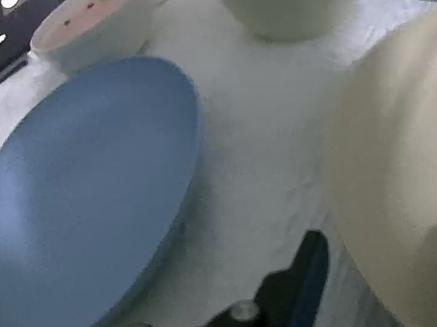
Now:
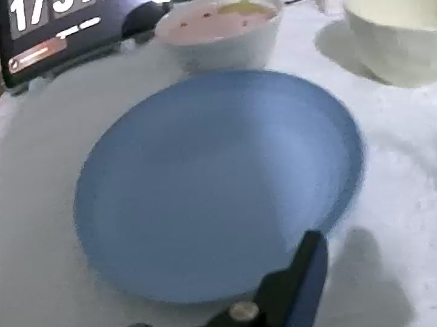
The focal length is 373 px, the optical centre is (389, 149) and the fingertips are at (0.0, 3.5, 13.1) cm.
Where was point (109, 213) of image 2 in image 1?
out of view
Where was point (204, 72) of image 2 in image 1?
[79, 71]
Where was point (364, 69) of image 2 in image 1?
[246, 30]
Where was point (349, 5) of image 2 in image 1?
out of view
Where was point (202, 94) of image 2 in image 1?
[70, 99]
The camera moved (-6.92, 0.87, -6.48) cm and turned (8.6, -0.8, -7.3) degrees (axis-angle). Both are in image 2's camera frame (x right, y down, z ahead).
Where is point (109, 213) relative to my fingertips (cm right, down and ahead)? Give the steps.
Same point in image 1: out of view, so can't triangulate
Estimated depth ≈ 18.3 cm
Right of the camera ≈ -17.6 cm
Down from the camera ≈ 4.1 cm
Offset = (right, down, depth) − fingertips = (-17.6, 4.1, 18.3) − (0.0, 3.5, 13.1) = (-17.6, 0.6, 5.2) cm
Between the fingers? no
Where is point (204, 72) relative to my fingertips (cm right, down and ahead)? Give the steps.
Same point in image 1: (79, 71)
Lens distortion: too large to triangulate
Estimated depth ≈ 27.4 cm
Right of the camera ≈ -15.1 cm
Down from the camera ≈ -6.3 cm
Offset = (right, down, depth) − fingertips = (-15.1, -6.3, 27.4) − (0.0, 3.5, 13.1) = (-15.1, -9.8, 14.3) cm
Between the fingers? no
